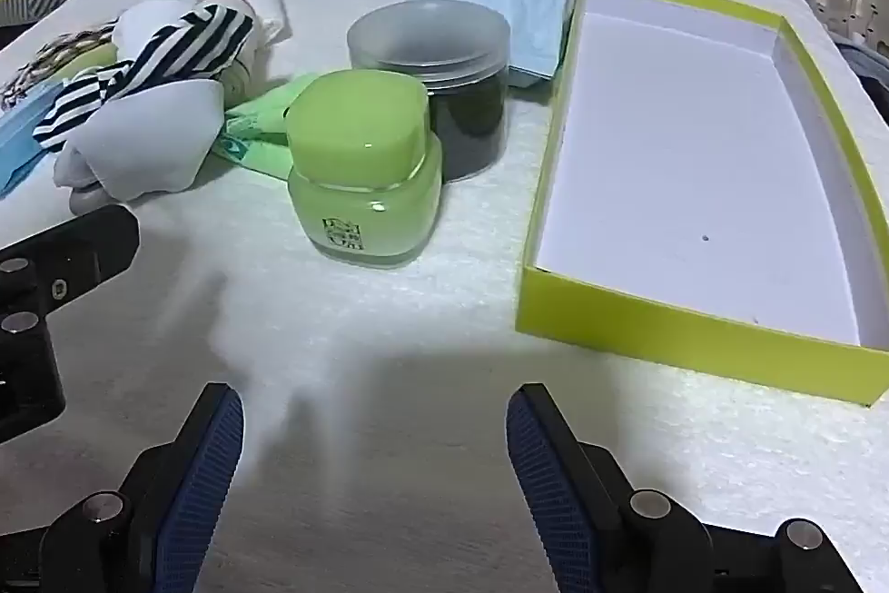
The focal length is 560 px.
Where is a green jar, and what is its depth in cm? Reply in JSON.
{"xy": [365, 176], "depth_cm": 18.0}
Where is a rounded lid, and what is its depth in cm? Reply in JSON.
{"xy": [360, 123], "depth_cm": 18.0}
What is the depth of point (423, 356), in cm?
18.5
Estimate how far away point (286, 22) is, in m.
0.375
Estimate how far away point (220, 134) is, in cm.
24.5
